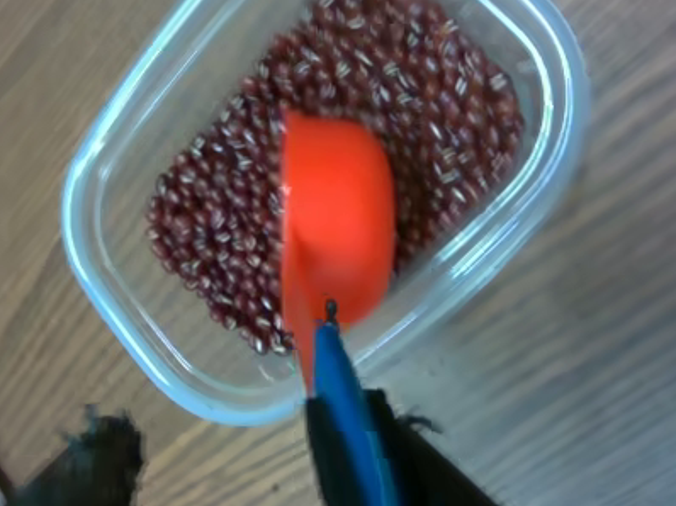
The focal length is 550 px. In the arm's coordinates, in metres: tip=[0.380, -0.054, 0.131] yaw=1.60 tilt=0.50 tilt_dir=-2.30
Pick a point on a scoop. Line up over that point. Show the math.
Scoop: pixel (338, 179)
Spot straight below the gripper: (393, 300)
Offset right in the picture ≈ -0.010 m
Offset up in the picture ≈ 0.048 m
Picture right, in the arm's axes = (cos(yaw), sin(yaw)) = (cos(1.60), sin(1.60)) = (-0.029, 1.000)
Picture up, in the arm's axes = (-sin(yaw), cos(yaw)) = (-1.000, -0.029)
Move = offset right × picture right + offset up × picture up = -0.010 × (-0.029, 1.000) + 0.048 × (-1.000, -0.029) = (-0.048, -0.011) m
New position = tip + move = (0.380, -0.054) + (-0.048, -0.011) = (0.332, -0.065) m
Length of the move = √((-0.048)² + (-0.011)²) = 0.049 m
Lined up to begin with (within 0.02 m)? 0.049 ≥ 0.02, so no
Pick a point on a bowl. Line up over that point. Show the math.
Bowl: pixel (236, 386)
Spot straight below the gripper: (393, 300)
Offset right in the picture ≈ -0.041 m
Offset up in the picture ≈ -0.021 m
Picture right, in the arm's axes = (cos(yaw), sin(yaw)) = (cos(1.60), sin(1.60)) = (-0.029, 1.000)
Picture up, in the arm's axes = (-sin(yaw), cos(yaw)) = (-1.000, -0.029)
Move = offset right × picture right + offset up × picture up = -0.041 × (-0.029, 1.000) + (-0.021) × (-1.000, -0.029) = (0.022, -0.040) m
New position = tip + move = (0.380, -0.054) + (0.022, -0.040) = (0.402, -0.094) m
Length of the move = √(0.022² + (-0.040)²) = 0.046 m
Lined up to begin with (within 0.02 m)? 0.046 ≥ 0.02, so no
